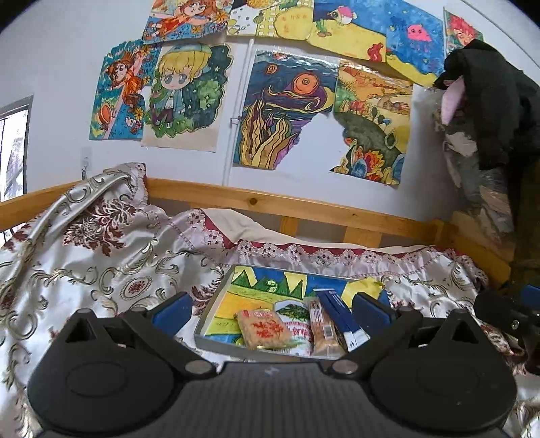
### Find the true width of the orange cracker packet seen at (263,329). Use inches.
3.1 in

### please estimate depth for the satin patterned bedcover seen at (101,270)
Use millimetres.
404 mm

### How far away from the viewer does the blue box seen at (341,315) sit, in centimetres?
40.7 cm

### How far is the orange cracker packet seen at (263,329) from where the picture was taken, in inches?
15.2 in

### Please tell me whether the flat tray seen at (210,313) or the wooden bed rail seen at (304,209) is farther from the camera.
the wooden bed rail

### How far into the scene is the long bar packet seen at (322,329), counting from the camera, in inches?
15.6 in

